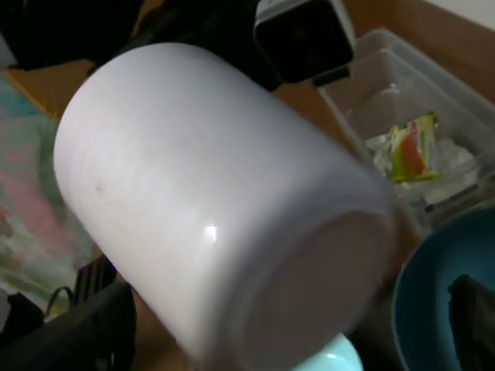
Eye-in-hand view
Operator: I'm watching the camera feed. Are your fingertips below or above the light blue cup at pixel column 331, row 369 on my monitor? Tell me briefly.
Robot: In the photo, the fingertips are above the light blue cup at pixel column 331, row 369.
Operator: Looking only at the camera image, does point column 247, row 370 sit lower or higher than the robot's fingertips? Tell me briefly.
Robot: In the camera image, point column 247, row 370 appears lower than the robot's fingertips.
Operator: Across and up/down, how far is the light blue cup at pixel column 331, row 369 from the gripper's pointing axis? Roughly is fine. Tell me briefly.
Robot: You'd move 4 centimetres right and 25 centimetres down.
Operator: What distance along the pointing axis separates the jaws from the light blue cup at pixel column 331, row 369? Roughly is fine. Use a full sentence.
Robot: Along the gripper's pointing direction, the light blue cup at pixel column 331, row 369 lies ahead of the fingertips by 18 centimetres.
